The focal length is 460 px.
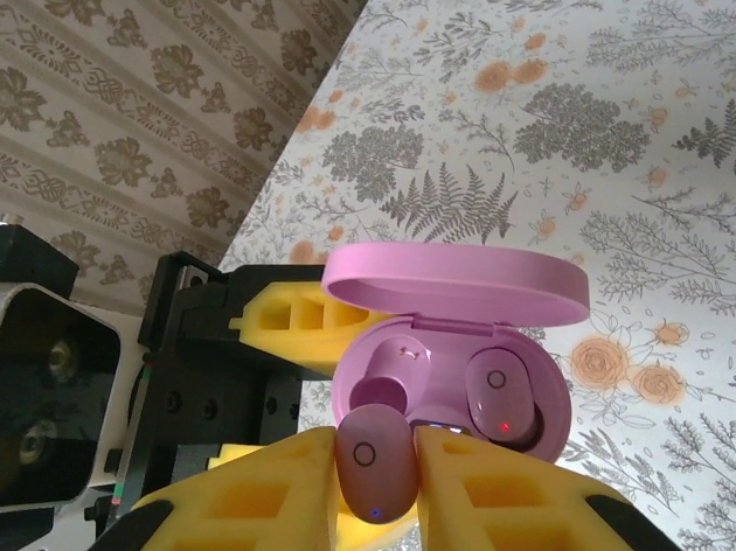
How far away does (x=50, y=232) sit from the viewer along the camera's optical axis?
0.57 meters

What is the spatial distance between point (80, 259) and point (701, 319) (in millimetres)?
690

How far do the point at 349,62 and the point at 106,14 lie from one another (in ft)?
1.01

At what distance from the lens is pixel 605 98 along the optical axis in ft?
1.39

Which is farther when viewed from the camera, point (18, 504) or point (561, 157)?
point (561, 157)

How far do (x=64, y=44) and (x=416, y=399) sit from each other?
611mm

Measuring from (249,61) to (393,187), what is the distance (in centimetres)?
32.3

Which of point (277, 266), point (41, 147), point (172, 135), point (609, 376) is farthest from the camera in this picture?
point (172, 135)

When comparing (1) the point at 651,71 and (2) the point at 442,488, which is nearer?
(2) the point at 442,488

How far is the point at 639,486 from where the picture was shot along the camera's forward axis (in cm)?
31.5

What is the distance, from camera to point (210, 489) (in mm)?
67

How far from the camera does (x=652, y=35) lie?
0.42m

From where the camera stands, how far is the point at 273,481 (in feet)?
0.23

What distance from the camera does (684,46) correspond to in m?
0.40

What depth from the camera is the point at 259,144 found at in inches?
28.67

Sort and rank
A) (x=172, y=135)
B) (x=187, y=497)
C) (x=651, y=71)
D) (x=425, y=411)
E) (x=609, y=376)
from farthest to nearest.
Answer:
(x=172, y=135), (x=651, y=71), (x=609, y=376), (x=425, y=411), (x=187, y=497)

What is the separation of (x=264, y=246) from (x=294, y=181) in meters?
0.10

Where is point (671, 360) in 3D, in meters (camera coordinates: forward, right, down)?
(0.329, 0.222, 0.062)

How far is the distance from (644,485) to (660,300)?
13.5cm

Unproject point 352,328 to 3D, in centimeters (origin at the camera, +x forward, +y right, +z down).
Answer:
(13.3, -0.5, 1.5)

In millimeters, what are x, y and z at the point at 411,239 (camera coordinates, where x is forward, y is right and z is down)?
(492, 47, -38)

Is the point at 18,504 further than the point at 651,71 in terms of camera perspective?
No

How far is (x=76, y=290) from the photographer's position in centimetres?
61.7
